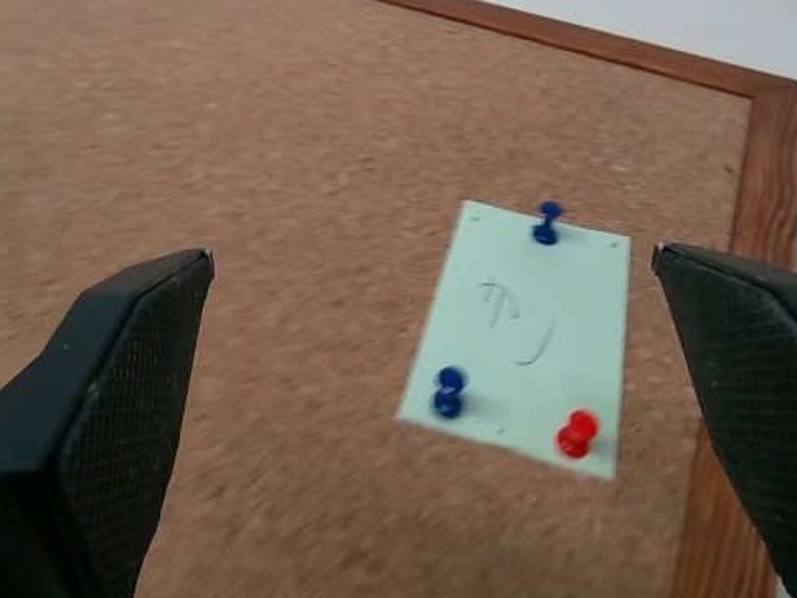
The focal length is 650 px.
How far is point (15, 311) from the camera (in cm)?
17.6
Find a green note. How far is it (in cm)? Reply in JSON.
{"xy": [530, 316], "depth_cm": 17.8}
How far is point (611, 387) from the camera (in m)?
0.163
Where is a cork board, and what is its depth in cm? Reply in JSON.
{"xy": [111, 98], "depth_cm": 24.3}
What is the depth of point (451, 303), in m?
0.180
